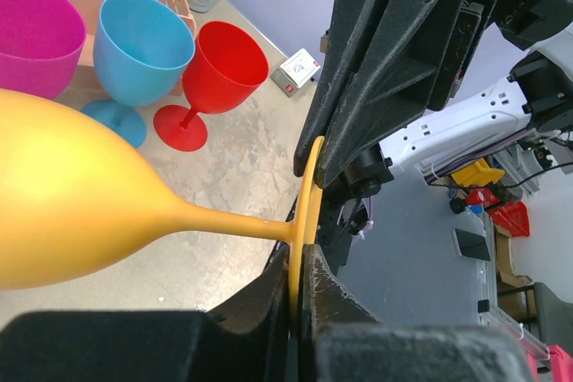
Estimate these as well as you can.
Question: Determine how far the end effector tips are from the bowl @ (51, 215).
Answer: 9 centimetres.

